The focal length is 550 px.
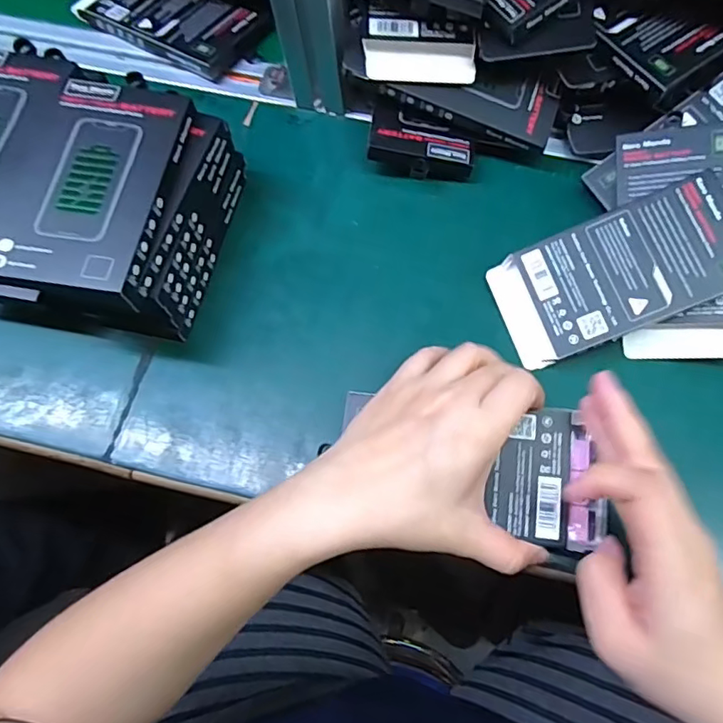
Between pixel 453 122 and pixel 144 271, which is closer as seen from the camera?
pixel 144 271

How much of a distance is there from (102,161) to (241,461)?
0.632 feet

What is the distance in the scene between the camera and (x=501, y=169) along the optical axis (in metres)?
0.41

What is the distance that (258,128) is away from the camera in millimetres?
437

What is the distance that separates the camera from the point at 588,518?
297mm

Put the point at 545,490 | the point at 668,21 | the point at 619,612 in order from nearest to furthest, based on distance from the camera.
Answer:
the point at 619,612, the point at 545,490, the point at 668,21

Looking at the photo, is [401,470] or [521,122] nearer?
[401,470]

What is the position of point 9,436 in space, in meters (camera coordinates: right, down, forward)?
(-0.216, 0.046, 0.366)

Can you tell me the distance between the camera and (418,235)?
398 millimetres

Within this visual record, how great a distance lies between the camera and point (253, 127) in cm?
43.8

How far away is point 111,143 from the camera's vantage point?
332 mm

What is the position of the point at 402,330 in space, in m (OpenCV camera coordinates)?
(0.030, -0.021, 0.372)

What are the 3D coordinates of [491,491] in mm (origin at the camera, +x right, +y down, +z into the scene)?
(75, 74, 306)

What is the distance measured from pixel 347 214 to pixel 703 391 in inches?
10.72

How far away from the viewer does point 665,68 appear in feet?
1.13

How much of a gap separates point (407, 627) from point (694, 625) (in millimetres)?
761

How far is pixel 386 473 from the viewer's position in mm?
272

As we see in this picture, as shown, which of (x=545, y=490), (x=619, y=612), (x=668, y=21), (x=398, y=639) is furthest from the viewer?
(x=398, y=639)

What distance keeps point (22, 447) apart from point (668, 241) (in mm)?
420

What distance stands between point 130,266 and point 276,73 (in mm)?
229

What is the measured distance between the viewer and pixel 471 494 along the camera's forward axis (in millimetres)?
284
